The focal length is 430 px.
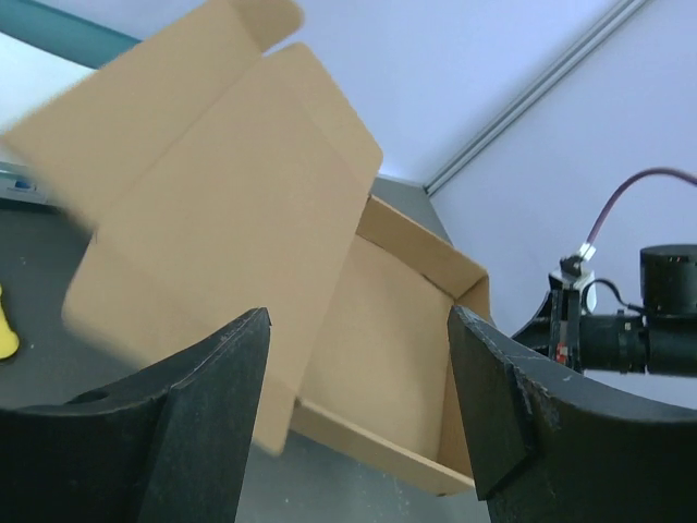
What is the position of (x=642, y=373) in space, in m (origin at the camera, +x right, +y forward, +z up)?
(0.269, 0.393, -0.104)

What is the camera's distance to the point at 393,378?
44.5cm

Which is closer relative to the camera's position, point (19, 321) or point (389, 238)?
point (19, 321)

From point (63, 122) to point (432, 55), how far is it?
24.42 inches

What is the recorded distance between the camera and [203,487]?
89 mm

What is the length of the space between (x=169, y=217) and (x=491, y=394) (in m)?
0.245

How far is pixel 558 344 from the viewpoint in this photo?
0.408 meters

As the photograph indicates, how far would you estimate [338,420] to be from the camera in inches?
12.40

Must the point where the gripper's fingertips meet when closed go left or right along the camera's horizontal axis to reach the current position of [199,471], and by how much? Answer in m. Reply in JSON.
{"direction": "left", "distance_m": 0.033}

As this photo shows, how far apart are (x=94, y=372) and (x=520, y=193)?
2.671ft

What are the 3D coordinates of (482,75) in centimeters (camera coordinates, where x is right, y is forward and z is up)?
(24.4, 79.9, 35.2)

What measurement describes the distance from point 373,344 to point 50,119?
13.18 inches

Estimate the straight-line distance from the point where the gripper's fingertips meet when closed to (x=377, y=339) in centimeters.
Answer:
31.9

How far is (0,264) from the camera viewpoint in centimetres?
37.5

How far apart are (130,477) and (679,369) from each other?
0.453 meters

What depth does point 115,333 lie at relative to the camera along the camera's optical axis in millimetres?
236

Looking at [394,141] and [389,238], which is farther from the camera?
[394,141]

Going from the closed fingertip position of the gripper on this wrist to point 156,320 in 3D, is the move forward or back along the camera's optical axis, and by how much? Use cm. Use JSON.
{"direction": "forward", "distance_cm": 10.7}

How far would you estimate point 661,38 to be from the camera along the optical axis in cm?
71.9

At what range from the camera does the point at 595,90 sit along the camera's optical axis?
792 millimetres

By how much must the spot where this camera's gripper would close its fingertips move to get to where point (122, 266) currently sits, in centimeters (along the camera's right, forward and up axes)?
(-13.7, 9.9, 1.7)

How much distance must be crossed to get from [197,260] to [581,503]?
26.8 centimetres

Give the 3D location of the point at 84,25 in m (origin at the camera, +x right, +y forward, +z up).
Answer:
(-0.316, 0.493, 0.277)

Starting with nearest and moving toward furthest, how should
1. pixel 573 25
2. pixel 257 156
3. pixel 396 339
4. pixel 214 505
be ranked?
pixel 214 505
pixel 257 156
pixel 396 339
pixel 573 25

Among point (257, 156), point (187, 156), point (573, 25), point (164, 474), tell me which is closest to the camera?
point (164, 474)

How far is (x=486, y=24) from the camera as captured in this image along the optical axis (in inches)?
27.47

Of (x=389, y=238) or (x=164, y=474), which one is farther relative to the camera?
(x=389, y=238)
